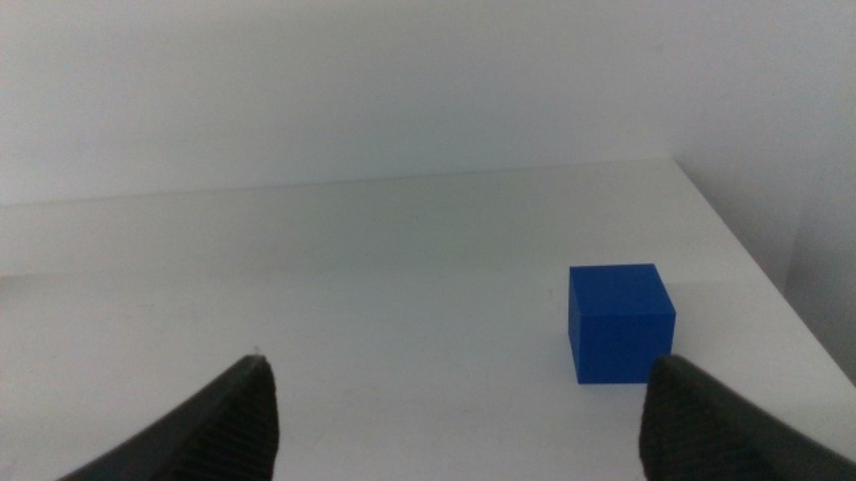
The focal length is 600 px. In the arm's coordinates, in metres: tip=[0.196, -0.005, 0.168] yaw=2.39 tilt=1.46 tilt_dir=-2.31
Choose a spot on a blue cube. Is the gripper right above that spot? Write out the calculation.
Blue cube: pixel (619, 321)
Where the gripper would land: below the picture
Offset right in the picture ≈ 0.087 m
Offset up in the picture ≈ 0.182 m
Picture right, in the arm's axes = (cos(yaw), sin(yaw)) = (cos(2.39), sin(2.39)) = (-0.731, 0.683)
Picture up, in the arm's axes = (-sin(yaw), cos(yaw)) = (-0.683, -0.731)
Move = offset right × picture right + offset up × picture up = 0.087 × (-0.731, 0.683) + 0.182 × (-0.683, -0.731) = (-0.188, -0.074) m
New position = tip + move = (0.196, -0.005) + (-0.188, -0.074) = (0.008, -0.079) m
Distance to move = √((-0.188)² + (-0.074)²) = 0.202 m
Lined up (within 0.02 m)? 0.202 ≥ 0.02, so no
